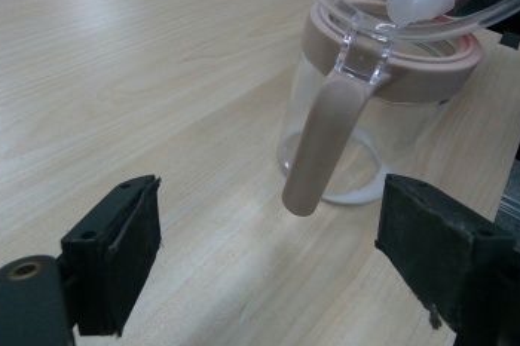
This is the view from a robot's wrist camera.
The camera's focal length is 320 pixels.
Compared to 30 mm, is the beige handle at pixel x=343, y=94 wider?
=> No
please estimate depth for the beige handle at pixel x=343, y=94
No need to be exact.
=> Somewhere near 0.12 m.
